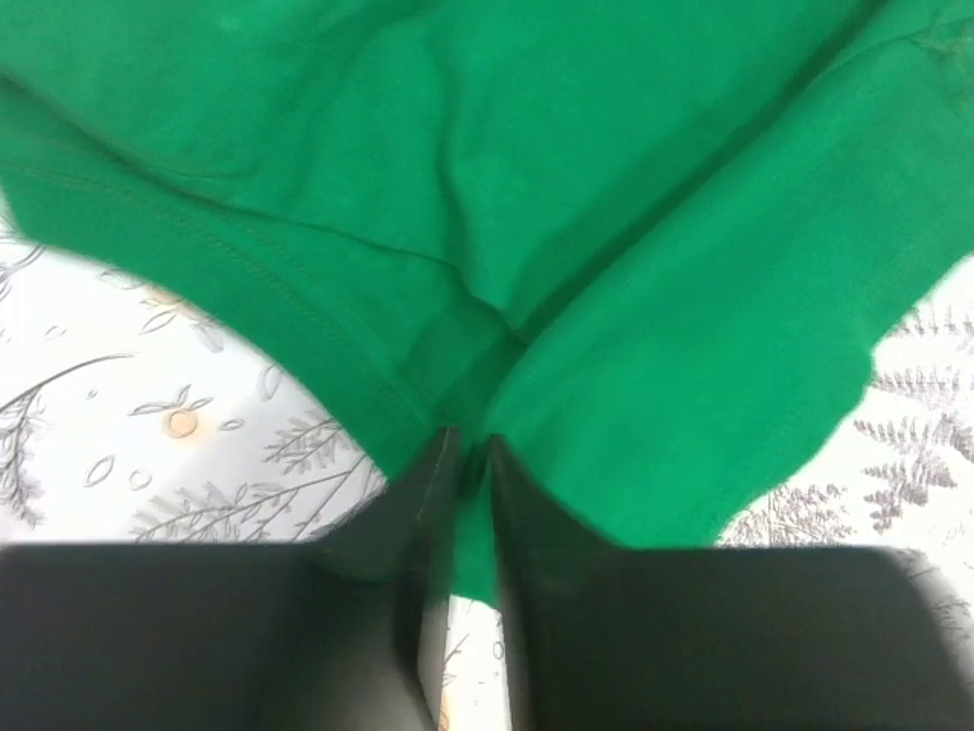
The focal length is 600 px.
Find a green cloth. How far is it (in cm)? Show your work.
Pixel: (620, 235)
Edge pixels: (133, 272), (944, 272)
Span in the image = 944 - 133 = 811 px
Physical span: about 25.3 cm
Depth = focal length * physical span / span in the image = 600 * 25.3 / 811 = 18.7 cm
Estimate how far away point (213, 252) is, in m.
0.162
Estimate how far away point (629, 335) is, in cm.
17.8
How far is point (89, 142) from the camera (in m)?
0.149
